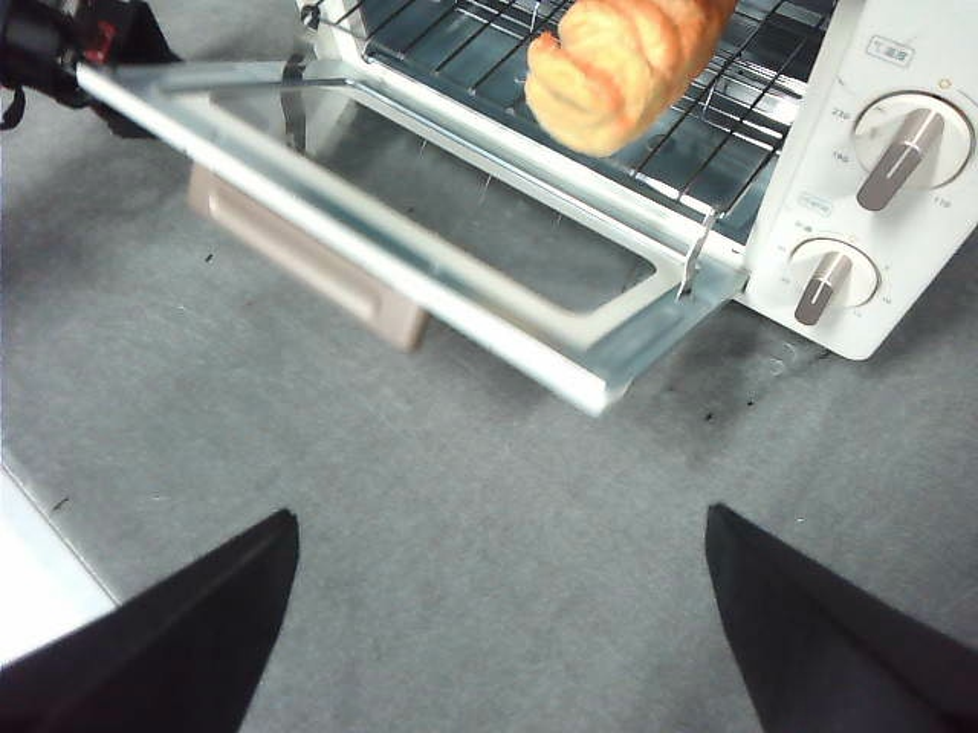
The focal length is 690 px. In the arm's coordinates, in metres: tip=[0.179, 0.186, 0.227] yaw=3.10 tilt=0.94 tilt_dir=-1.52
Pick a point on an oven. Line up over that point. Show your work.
Oven: pixel (917, 61)
Spot straight below the gripper: (558, 687)
Error right in the image ≈ 0.121 m
Error up in the image ≈ 0.147 m
Image right, in the arm's axes = (cos(yaw), sin(yaw)) = (cos(3.10), sin(3.10)) = (-0.999, 0.042)
Image up, in the arm's axes = (-sin(yaw), cos(yaw)) = (-0.042, -0.999)
Move = error right * image right + error up * image up = 0.121 * (-0.999, 0.042) + 0.147 * (-0.042, -0.999) = (-0.127, -0.142) m
Target = tip + move = (0.179, 0.186) + (-0.127, -0.142) = (0.052, 0.044) m
Distance to move = sqrt((-0.127)^2 + (-0.142)^2) = 0.191 m
Lined up to begin with (within 0.02 m)? 0.191 >= 0.02, so no
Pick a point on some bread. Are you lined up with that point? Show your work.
Bread: pixel (627, 61)
Spot straight below the gripper: (558, 687)
Error right in the image ≈ 0.042 m
Error up in the image ≈ 0.215 m
Image right, in the arm's axes = (cos(yaw), sin(yaw)) = (cos(3.10), sin(3.10)) = (-0.999, 0.042)
Image up, in the arm's axes = (-sin(yaw), cos(yaw)) = (-0.042, -0.999)
Move = error right * image right + error up * image up = 0.042 * (-0.999, 0.042) + 0.215 * (-0.042, -0.999) = (-0.051, -0.213) m
Target = tip + move = (0.179, 0.186) + (-0.051, -0.213) = (0.128, -0.027) m
Distance to move = sqrt((-0.051)^2 + (-0.213)^2) = 0.219 m
Lined up (within 0.02 m)? 0.219 >= 0.02, so no
